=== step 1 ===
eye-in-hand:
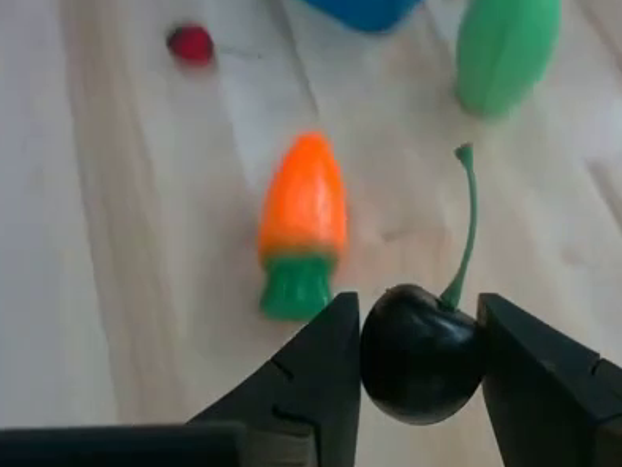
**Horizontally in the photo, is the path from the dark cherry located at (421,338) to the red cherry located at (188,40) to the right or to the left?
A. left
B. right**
A

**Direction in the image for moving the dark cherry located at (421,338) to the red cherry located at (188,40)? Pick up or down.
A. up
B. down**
A

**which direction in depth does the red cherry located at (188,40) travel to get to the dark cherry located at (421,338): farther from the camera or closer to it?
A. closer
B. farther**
A

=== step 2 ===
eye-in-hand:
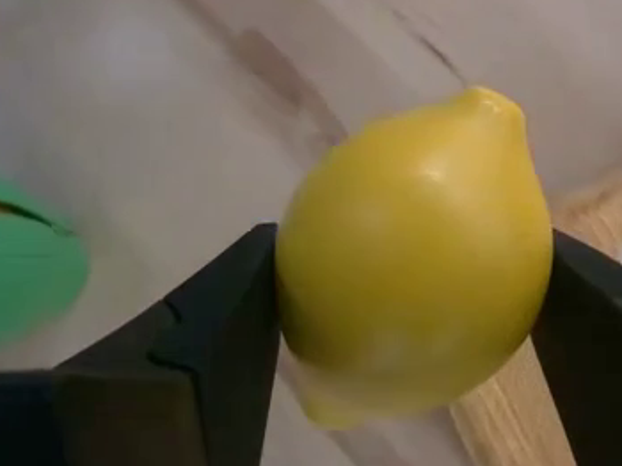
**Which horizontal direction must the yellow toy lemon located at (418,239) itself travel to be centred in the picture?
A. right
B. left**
B

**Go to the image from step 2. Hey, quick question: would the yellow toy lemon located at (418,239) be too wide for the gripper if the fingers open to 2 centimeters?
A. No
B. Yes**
B

